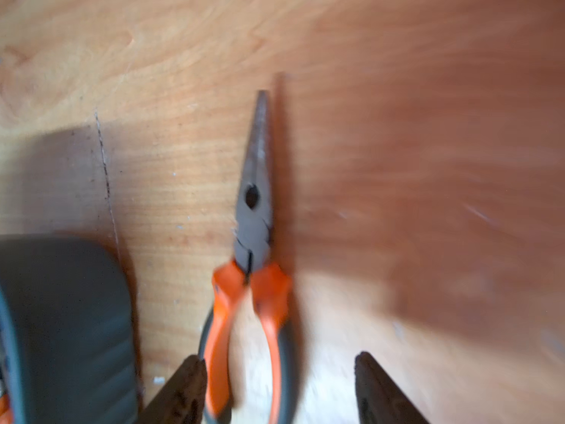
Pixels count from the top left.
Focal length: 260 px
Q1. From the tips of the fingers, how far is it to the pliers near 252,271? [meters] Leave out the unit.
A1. 0.039

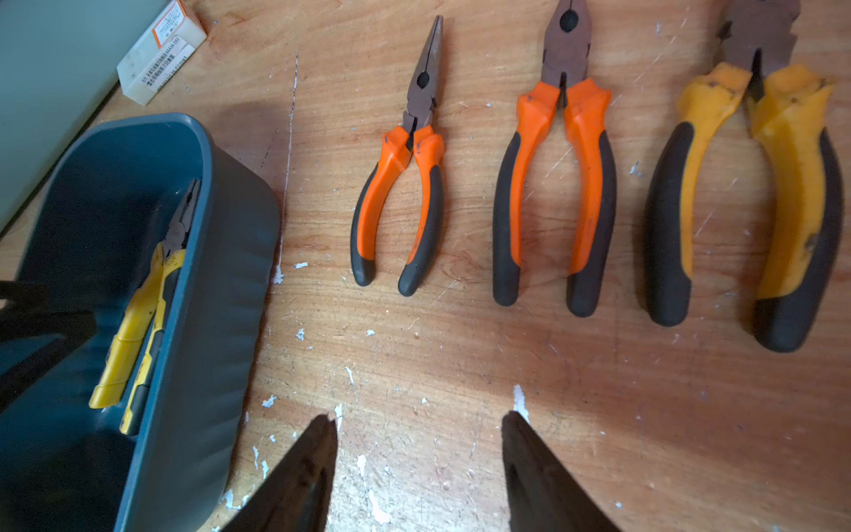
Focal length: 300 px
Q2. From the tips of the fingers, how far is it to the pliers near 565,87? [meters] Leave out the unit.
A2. 0.168

